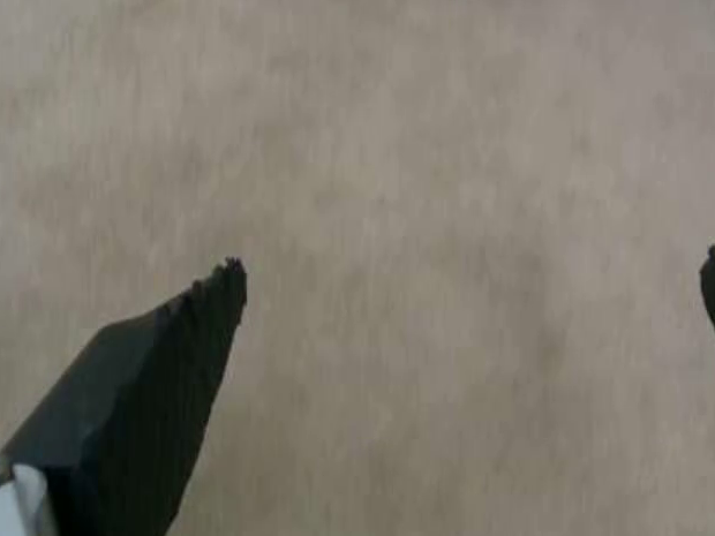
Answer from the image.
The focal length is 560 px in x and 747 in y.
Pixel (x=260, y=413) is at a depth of 610 millimetres.
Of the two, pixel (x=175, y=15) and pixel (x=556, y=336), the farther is pixel (x=175, y=15).
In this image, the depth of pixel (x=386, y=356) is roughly 646 millimetres.
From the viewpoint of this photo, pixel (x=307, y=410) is 610 millimetres away.
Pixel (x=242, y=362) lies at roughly 645 millimetres from the camera.
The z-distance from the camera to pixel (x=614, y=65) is 994 millimetres.
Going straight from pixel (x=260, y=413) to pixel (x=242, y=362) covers 56 millimetres.
